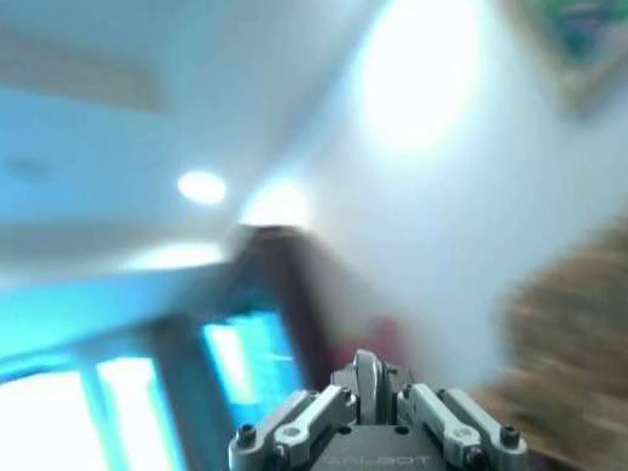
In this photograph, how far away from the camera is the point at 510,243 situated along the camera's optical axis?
80.28 inches

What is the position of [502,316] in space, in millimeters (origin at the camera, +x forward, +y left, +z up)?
(2059, -1028, -331)

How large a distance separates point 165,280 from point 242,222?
0.760 m

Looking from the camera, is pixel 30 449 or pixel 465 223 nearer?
pixel 465 223

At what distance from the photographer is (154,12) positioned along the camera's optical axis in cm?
191.4

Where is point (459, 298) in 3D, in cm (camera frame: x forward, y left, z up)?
(223.4, -85.6, -27.6)

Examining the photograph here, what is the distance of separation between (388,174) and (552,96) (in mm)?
988

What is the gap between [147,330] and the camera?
373.2 centimetres

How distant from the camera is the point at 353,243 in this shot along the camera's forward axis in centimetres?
275.7

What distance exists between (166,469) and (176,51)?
2779 mm

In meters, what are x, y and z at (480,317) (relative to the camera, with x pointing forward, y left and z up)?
(2.151, -0.946, -0.349)

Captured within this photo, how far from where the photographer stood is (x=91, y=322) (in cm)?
306.6

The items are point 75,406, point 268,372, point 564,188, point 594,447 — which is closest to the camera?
point 594,447

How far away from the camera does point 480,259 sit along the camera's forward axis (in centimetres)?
214.8

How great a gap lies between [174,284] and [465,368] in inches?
90.69

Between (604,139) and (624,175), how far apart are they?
0.155 metres

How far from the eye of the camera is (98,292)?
2.818 metres

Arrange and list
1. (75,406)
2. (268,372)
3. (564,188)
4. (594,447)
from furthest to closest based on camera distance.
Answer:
(75,406), (268,372), (564,188), (594,447)

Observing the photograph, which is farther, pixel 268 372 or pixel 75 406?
pixel 75 406

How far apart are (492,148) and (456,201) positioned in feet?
0.970

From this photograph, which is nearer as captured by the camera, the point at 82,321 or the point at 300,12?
the point at 300,12

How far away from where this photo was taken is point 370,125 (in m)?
2.625

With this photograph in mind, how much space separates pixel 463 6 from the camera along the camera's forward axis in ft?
7.113
